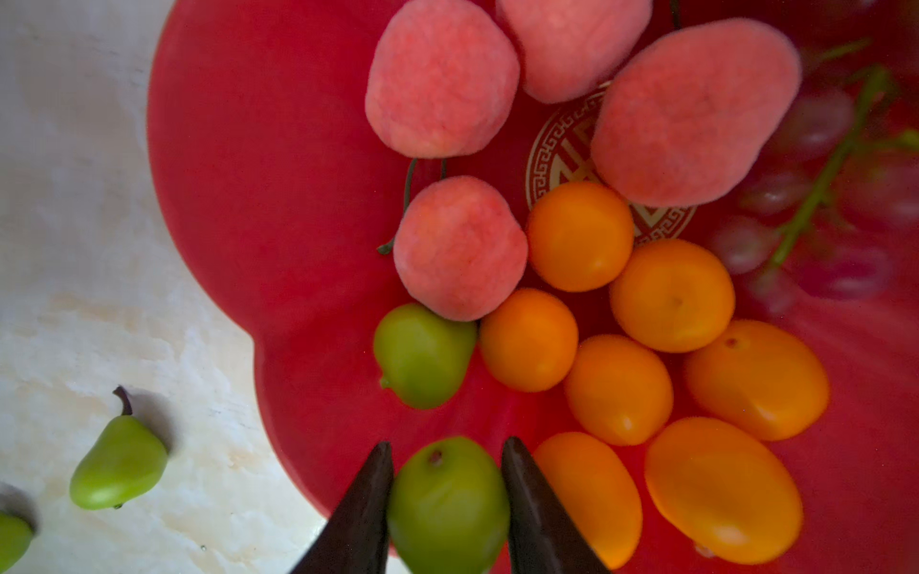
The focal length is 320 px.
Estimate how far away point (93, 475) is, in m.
0.142
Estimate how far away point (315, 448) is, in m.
0.096
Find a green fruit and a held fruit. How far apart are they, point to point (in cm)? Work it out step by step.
Green fruit: at (422, 355), depth: about 9.6 cm
Held fruit: at (448, 512), depth: about 7.5 cm
Offset in the image plane: about 3.0 cm
Depth offset = 9.6 - 7.5 = 2.1 cm
Distance = sqrt(offset in the image plane^2 + depth offset^2) = sqrt(3.0^2 + 2.1^2) = 3.7 cm
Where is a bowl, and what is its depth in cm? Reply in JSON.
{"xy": [238, 199], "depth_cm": 9.1}
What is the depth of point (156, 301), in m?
0.152
